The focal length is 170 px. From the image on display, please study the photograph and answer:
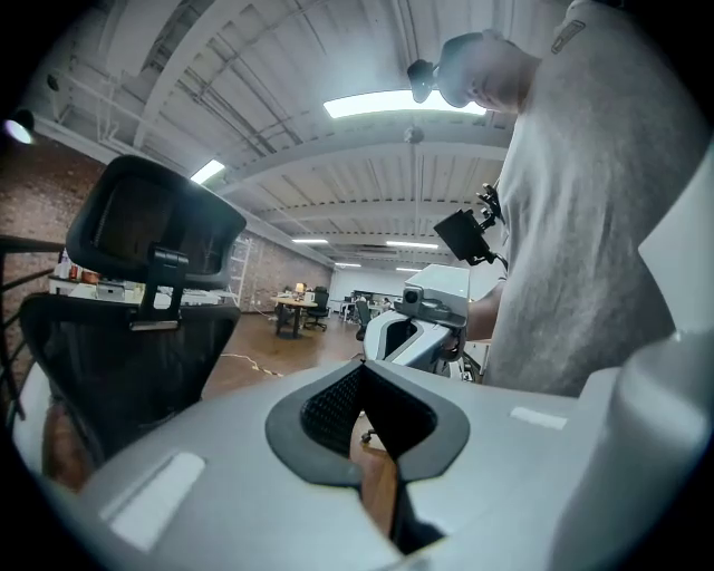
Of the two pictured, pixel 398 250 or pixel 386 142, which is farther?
pixel 398 250

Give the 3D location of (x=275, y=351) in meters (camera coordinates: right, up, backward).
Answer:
(-1.312, -1.085, -2.369)

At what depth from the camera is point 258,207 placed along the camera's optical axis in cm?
401.0

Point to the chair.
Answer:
(135, 336)

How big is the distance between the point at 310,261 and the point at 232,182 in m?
3.497

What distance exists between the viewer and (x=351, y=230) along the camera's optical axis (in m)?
4.926

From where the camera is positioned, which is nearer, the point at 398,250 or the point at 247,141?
the point at 247,141

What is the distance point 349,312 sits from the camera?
537.9cm

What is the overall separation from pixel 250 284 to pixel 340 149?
4.412 metres

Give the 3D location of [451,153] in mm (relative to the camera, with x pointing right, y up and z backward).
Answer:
(978, 1375, -1388)

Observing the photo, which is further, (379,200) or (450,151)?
(379,200)

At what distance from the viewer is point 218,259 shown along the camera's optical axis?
0.321 m

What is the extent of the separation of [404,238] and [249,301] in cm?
493.5

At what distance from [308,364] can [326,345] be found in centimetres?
99.5

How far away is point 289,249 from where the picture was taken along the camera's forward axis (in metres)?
5.645

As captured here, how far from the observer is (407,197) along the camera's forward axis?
2937mm

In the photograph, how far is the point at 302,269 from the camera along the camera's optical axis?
223.11 inches

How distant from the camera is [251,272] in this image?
14.685 feet
